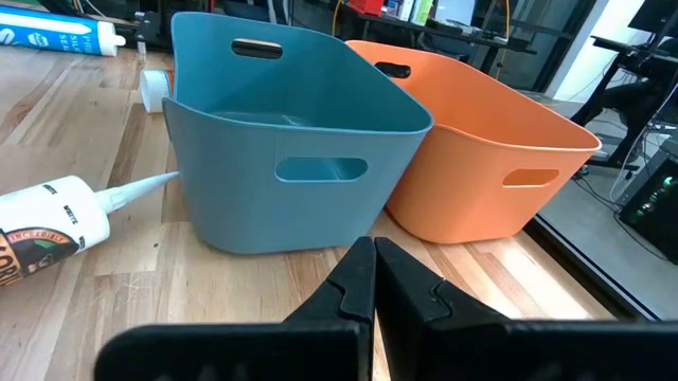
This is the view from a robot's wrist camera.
lens-to-orange bin at x=478, y=148 distance	253 mm
farther one between the surface at x=580, y=273 and the surface at x=12, y=39	The surface at x=12, y=39
the surface at x=518, y=16/the surface at x=231, y=49 farther from lens	The surface at x=518, y=16
the surface at x=230, y=58 rearward offset from the surface at x=36, y=198	217 mm
camera-to-surface at x=471, y=221 distance	310 mm
